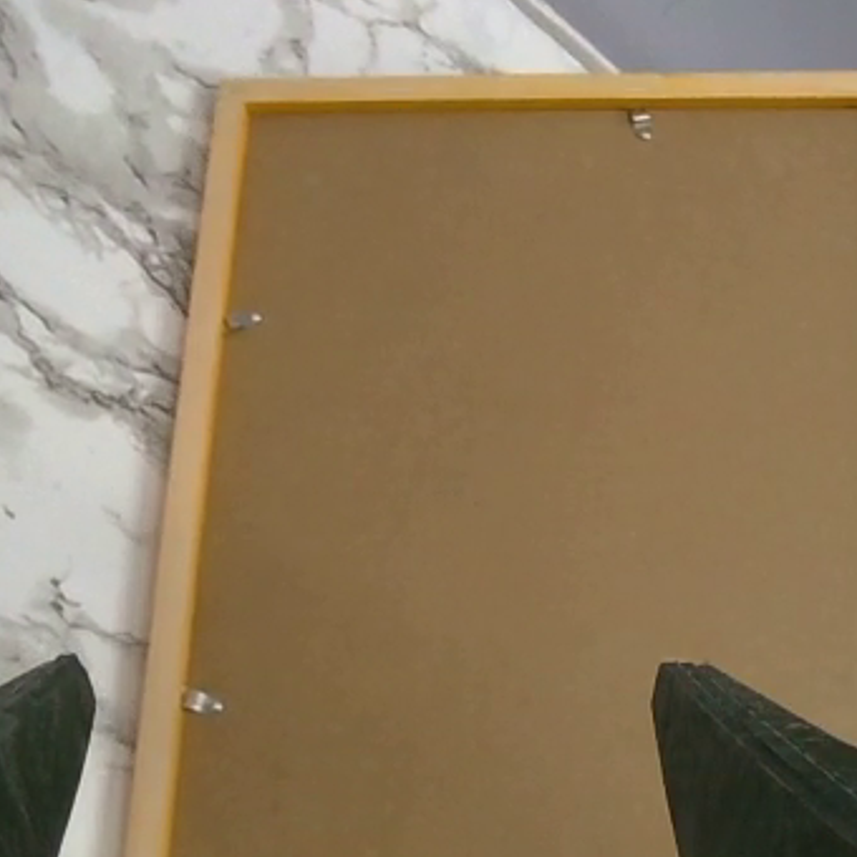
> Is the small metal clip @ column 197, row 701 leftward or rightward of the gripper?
left
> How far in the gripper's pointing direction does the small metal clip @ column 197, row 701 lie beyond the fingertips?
13.3 cm
